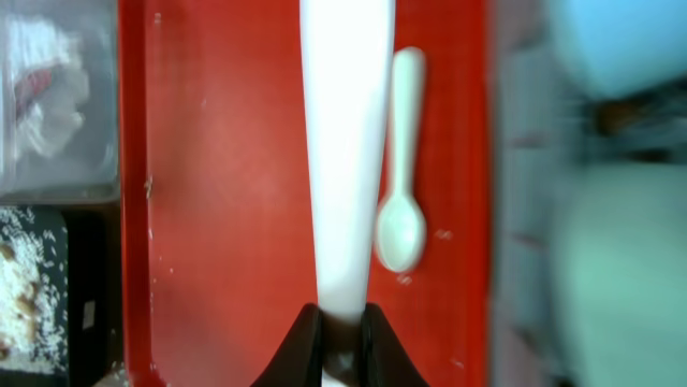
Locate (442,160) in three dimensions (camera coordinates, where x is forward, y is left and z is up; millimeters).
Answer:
(252, -74, 23)

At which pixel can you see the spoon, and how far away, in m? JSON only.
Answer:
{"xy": [400, 215], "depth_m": 0.251}

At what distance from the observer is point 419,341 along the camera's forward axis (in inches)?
10.21

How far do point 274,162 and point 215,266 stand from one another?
0.339ft

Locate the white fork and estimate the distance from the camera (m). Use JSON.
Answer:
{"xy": [346, 161], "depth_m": 0.076}

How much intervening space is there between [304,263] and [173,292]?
127 millimetres

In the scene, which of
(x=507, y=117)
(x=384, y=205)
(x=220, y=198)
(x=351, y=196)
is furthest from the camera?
(x=220, y=198)

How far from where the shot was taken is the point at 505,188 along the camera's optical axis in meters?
0.230

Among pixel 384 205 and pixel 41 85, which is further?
pixel 41 85

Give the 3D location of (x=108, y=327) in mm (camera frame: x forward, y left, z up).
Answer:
(322, 216, -125)

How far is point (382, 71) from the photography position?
72 mm

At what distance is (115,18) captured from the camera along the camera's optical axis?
306 millimetres

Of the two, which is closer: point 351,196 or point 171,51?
point 351,196

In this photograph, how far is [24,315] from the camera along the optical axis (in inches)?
13.60

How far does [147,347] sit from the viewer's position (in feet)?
1.032

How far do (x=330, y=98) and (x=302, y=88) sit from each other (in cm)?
21.4

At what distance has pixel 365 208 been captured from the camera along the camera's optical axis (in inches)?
3.14

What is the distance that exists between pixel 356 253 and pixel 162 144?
283mm

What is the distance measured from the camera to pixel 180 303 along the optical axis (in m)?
0.307
